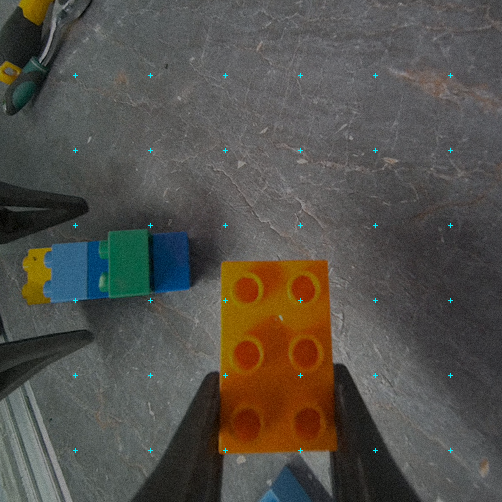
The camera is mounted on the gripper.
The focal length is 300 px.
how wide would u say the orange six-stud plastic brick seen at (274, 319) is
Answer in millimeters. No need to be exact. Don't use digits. Thirty-two millimetres.
